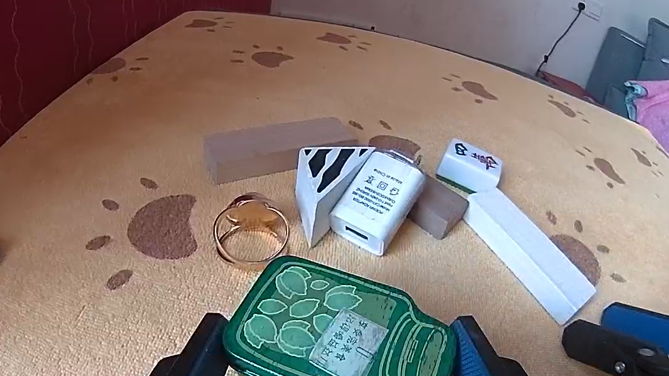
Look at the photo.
how far is it the white charger at pixel x=380, y=196 to the white block at pixel x=544, y=269
In cm, please.
9.4
What distance separates the white charger at pixel x=380, y=196 from the camera? In cm, please.
17.8
Before the grasp: does the white charger at pixel x=380, y=196 fit within a 1.4 centimetres grip aperture? True or false?
False.
What's the span of the white charger at pixel x=380, y=196 along its longest direction? In cm, please.
4.9
